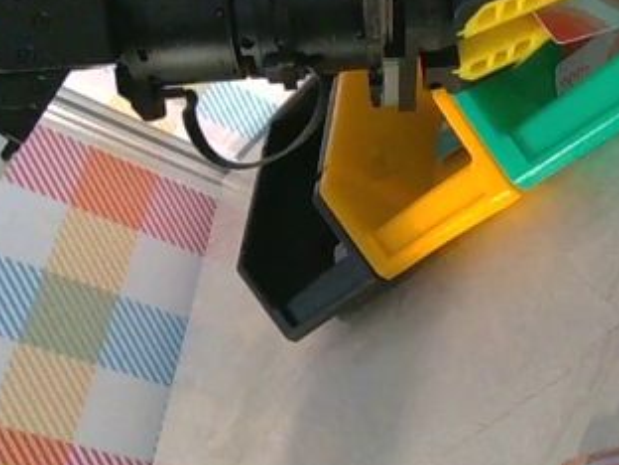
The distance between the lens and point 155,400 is 92.7 cm.
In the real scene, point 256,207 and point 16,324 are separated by 42.7 cm, point to point.
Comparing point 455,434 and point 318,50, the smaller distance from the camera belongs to point 318,50.
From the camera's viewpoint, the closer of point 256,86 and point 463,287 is point 463,287.
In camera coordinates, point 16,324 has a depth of 88.4 cm.
